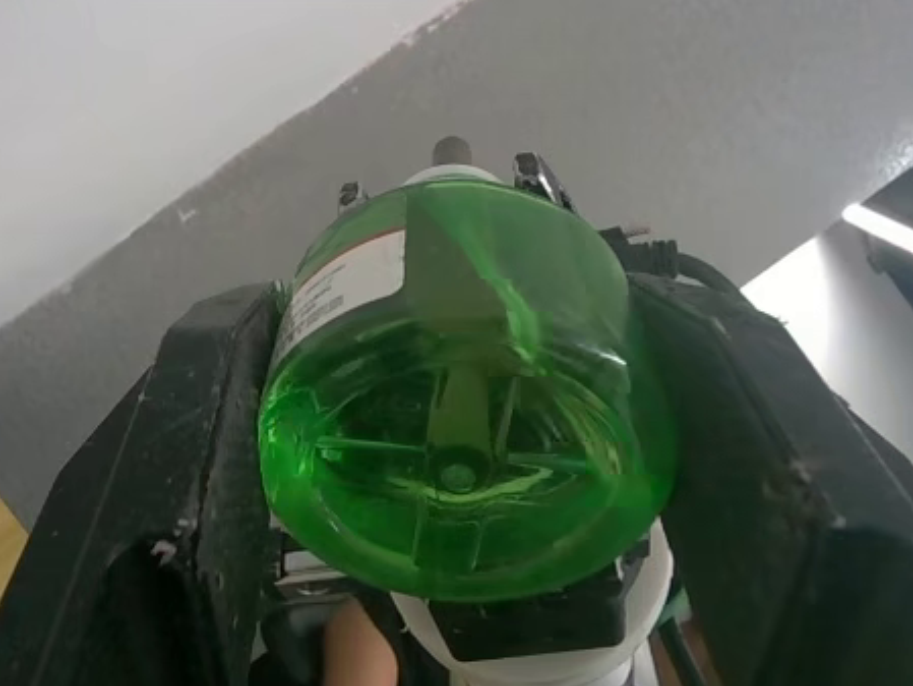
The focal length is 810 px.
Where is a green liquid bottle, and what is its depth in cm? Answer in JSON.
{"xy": [468, 440], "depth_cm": 7.8}
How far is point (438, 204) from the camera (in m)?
0.09
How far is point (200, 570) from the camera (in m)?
0.06
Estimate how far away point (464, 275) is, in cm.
7.8
